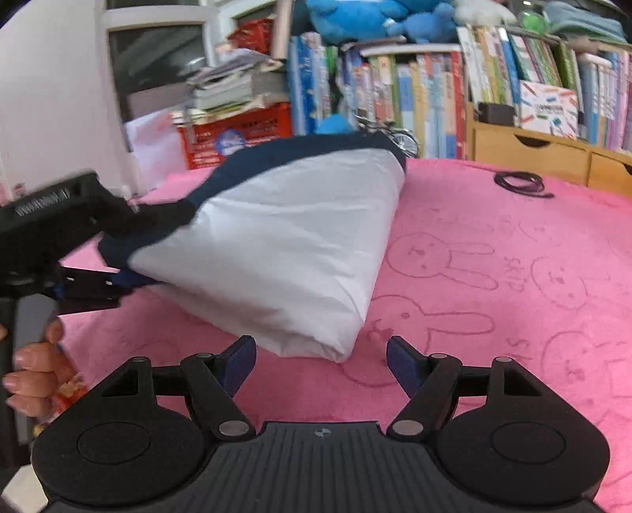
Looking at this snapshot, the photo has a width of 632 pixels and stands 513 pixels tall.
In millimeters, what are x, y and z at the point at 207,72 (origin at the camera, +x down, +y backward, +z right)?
(-471, -538, -270)

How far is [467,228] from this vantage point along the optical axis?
286 mm

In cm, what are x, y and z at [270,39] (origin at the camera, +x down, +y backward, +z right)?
(-50.9, -48.8, -11.4)

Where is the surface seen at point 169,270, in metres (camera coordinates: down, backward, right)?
(-0.002, -0.174, -0.099)

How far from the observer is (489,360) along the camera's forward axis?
153 millimetres

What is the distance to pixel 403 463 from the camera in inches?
1.82

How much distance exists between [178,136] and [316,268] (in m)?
0.765

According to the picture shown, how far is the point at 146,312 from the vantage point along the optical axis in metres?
0.229

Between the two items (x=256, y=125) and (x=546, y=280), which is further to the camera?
(x=256, y=125)

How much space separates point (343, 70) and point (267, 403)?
1.956 ft

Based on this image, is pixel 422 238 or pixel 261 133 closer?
pixel 422 238

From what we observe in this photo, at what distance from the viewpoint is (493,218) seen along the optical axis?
0.991 ft

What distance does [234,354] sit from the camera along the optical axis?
10.4cm

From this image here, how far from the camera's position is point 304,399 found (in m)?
0.152

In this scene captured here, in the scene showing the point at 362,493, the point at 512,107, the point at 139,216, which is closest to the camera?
the point at 362,493

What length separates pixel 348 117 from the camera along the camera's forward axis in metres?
0.541

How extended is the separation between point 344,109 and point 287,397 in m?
0.557

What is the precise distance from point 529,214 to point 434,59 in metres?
0.350

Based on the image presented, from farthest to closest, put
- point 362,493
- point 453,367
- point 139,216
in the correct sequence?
point 139,216, point 453,367, point 362,493

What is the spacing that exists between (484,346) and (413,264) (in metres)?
0.101

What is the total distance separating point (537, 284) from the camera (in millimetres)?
200

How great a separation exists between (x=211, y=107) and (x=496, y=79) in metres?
0.622
